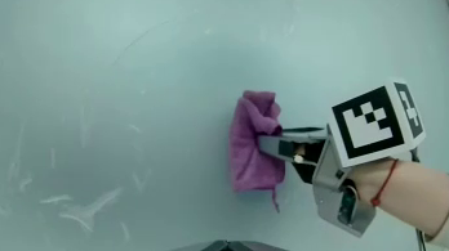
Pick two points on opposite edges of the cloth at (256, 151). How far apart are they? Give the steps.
Actual size ≈ 13.5 cm
Edges: (256, 93), (256, 189)
Apparent size = 189 − 93 = 96 px
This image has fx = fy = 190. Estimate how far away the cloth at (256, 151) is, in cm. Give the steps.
Distance = focal length × actual size ÷ apparent size = 190 × 13.5 ÷ 96 = 26.7 cm
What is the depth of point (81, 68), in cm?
26.2
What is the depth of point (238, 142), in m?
0.274
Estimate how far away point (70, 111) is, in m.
0.261
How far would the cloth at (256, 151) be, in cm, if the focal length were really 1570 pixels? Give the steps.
Distance = focal length × actual size ÷ apparent size = 1570 × 13.5 ÷ 96 = 220.8 cm
